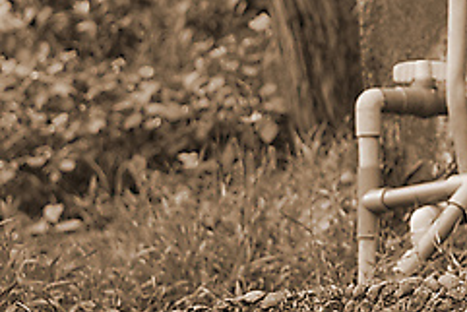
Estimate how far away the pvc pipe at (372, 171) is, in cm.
447.0
